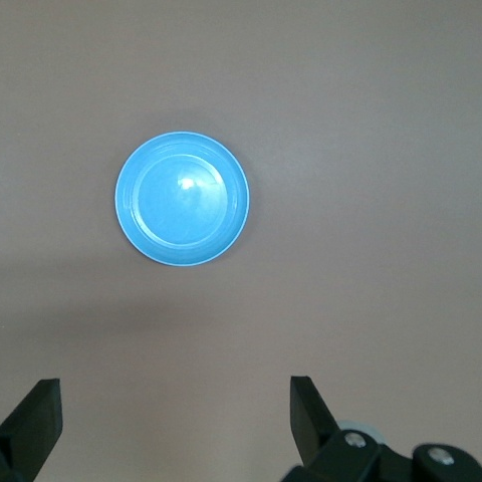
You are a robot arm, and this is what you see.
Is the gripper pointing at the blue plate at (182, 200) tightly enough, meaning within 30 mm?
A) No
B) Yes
A)
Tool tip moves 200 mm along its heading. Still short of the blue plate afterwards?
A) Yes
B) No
A)
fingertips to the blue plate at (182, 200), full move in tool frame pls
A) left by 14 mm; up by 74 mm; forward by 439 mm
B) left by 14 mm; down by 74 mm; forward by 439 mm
A)
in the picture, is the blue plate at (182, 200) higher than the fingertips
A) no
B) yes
B)
